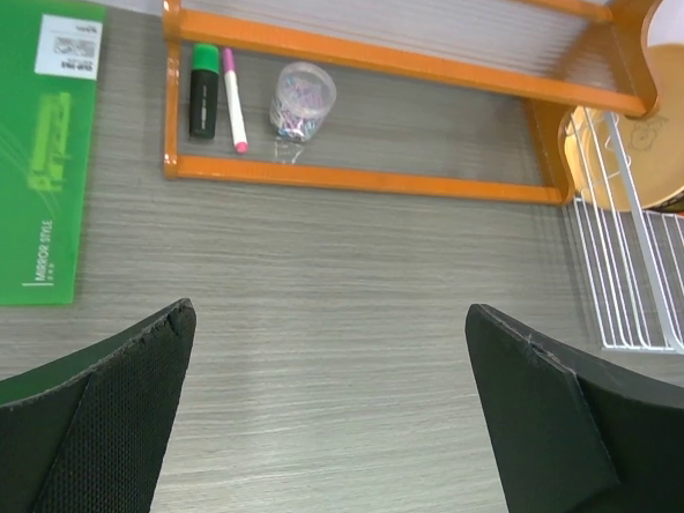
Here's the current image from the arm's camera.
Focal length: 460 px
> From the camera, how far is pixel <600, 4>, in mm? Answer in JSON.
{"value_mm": 511}
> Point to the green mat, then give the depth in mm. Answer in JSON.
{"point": [25, 147], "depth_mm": 400}
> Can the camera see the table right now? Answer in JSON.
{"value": true}
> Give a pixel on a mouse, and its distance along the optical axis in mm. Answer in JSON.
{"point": null, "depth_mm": null}
